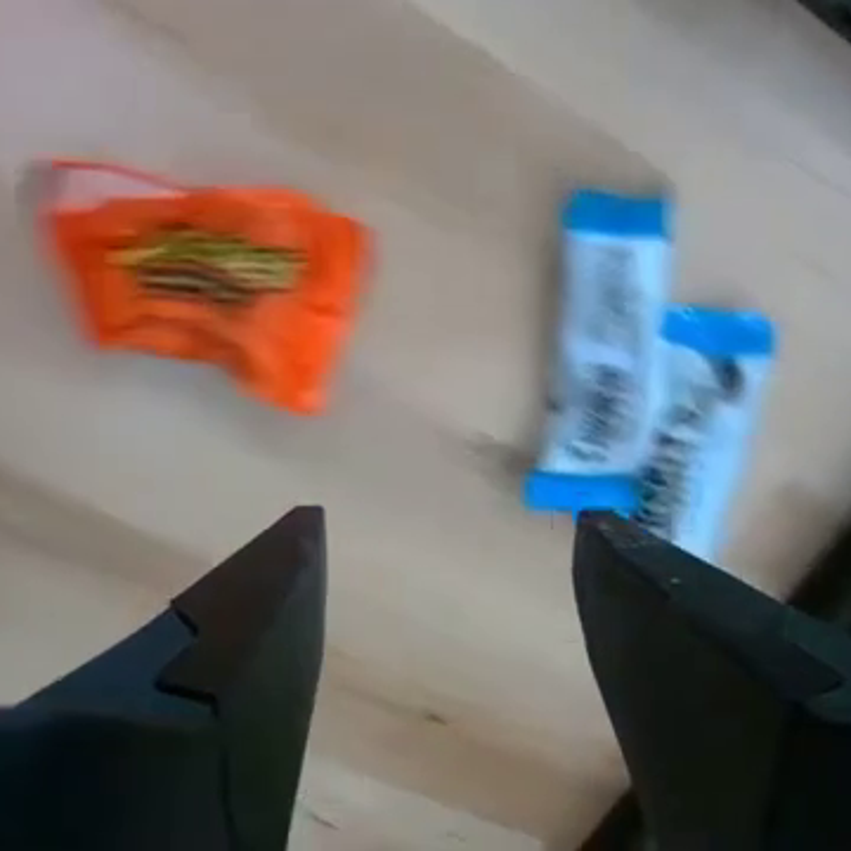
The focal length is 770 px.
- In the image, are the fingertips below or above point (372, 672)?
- above
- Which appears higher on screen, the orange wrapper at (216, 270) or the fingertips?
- the orange wrapper at (216, 270)
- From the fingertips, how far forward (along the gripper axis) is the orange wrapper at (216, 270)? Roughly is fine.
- 10 cm
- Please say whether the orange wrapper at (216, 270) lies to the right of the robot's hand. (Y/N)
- N
